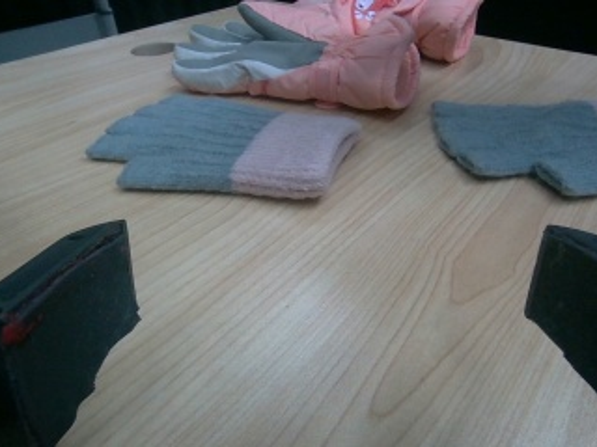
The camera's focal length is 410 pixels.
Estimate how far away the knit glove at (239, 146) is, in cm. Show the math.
Physical span ≈ 15.7 cm
Edges: (100, 139), (346, 153)
Span in pixels = √((346 - 100)² + (153 - 139)²) = 246 px
Depth = focal length × physical span / span in pixels = 410 × 15.7 / 246 = 26.2 cm
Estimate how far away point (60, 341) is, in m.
0.07
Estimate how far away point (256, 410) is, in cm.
12.8
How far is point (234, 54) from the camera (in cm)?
31.3
